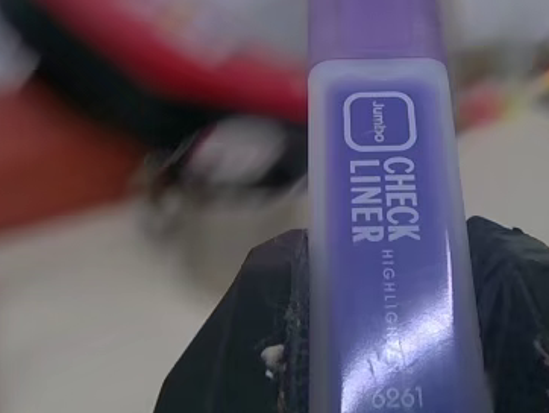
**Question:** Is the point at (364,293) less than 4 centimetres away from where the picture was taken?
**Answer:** nope

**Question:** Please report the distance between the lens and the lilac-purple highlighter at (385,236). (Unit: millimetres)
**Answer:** 88 millimetres

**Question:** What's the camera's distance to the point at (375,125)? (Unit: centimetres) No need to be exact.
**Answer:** 10 centimetres

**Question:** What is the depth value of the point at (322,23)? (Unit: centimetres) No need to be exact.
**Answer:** 11 centimetres

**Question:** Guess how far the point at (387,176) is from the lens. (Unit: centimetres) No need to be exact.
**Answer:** 9 centimetres

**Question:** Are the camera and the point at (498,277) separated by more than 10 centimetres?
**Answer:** nope

